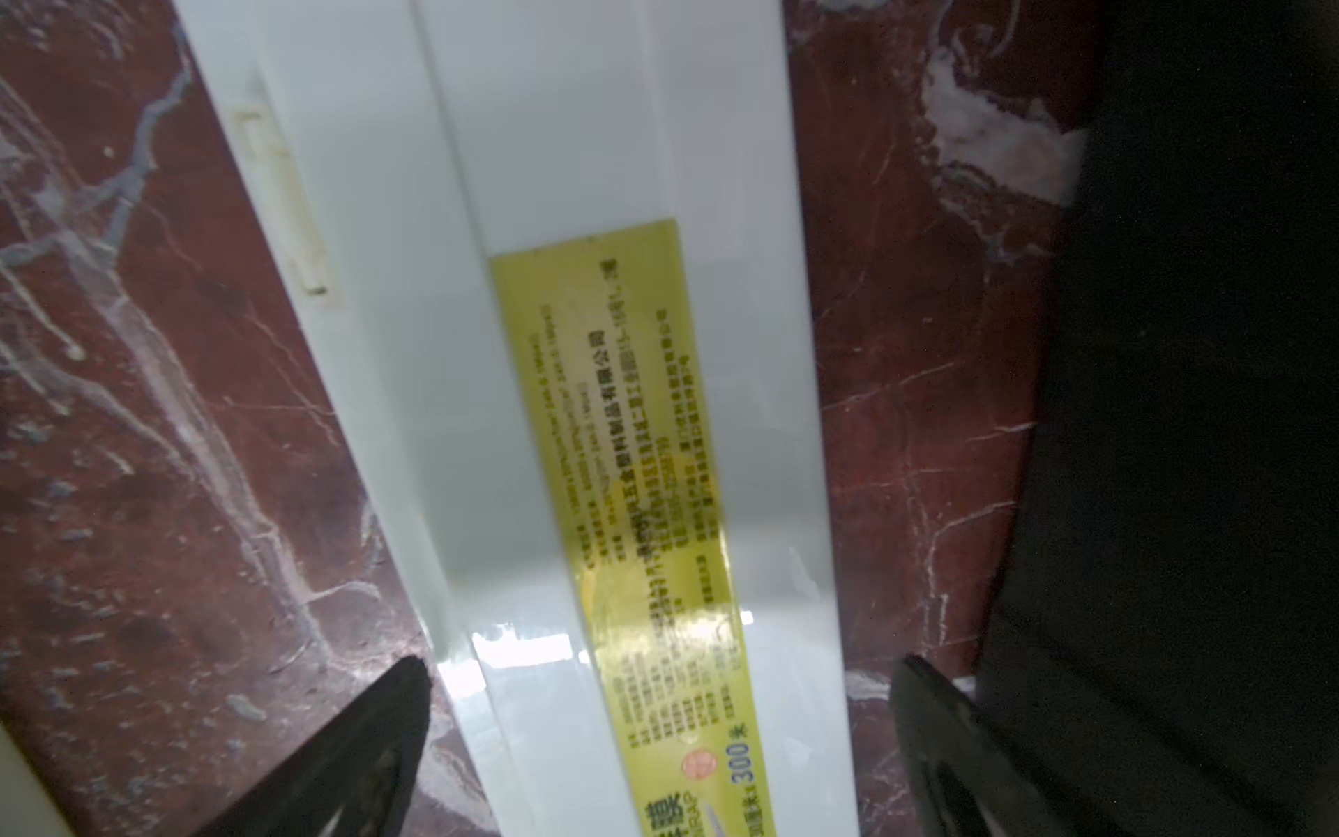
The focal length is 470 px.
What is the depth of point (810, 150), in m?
0.108
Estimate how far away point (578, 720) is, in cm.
9.7
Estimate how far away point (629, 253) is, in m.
0.076
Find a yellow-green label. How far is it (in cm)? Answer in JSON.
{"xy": [597, 315], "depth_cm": 7.8}
